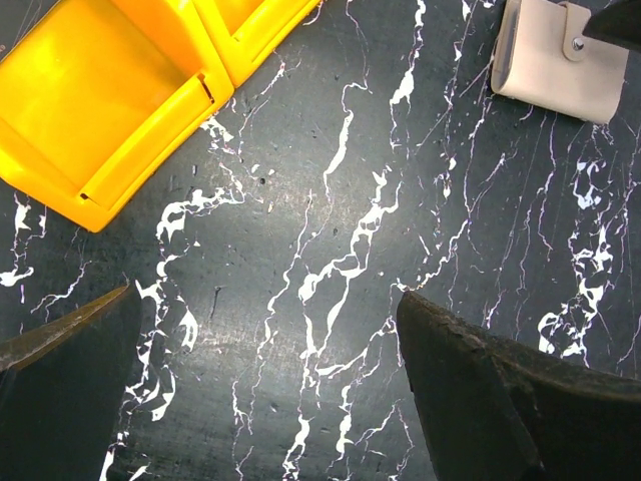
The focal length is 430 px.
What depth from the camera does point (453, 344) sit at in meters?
0.106

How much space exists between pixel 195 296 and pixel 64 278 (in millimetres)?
84

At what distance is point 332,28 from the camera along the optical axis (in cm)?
30.8

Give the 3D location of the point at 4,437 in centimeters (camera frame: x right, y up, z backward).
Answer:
(-5.5, -3.4, -6.8)

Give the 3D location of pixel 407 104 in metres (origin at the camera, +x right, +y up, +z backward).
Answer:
(0.063, 0.101, -0.331)

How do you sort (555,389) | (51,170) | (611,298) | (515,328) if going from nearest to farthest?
(555,389), (51,170), (515,328), (611,298)

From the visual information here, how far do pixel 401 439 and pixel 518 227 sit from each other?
19.4 centimetres

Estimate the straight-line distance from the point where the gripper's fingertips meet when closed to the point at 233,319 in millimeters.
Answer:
158

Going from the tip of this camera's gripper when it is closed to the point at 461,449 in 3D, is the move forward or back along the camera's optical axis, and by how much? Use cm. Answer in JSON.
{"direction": "back", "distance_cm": 4.7}

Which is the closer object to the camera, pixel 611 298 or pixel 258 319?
pixel 258 319

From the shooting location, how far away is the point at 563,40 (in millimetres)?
347

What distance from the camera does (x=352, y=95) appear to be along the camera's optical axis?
0.316 metres

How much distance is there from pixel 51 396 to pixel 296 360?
239 millimetres

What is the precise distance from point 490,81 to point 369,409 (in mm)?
271

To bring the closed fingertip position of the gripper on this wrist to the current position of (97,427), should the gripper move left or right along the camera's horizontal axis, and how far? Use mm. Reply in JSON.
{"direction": "left", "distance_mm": 39}

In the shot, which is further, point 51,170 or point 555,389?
point 51,170

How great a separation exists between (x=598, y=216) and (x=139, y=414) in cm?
40.3

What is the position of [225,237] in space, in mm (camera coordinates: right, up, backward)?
(-65, 2, -291)

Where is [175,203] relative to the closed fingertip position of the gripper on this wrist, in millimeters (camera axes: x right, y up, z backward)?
(-77, 43, -130)

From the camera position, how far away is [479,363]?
0.093 m

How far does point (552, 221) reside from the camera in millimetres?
382

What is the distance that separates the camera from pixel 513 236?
0.370 meters

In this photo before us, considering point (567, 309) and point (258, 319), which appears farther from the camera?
point (567, 309)

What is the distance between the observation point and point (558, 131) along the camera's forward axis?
0.378 metres

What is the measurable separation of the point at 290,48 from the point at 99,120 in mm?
137

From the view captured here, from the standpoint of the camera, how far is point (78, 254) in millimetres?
260

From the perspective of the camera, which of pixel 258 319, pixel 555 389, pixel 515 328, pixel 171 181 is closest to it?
pixel 555 389
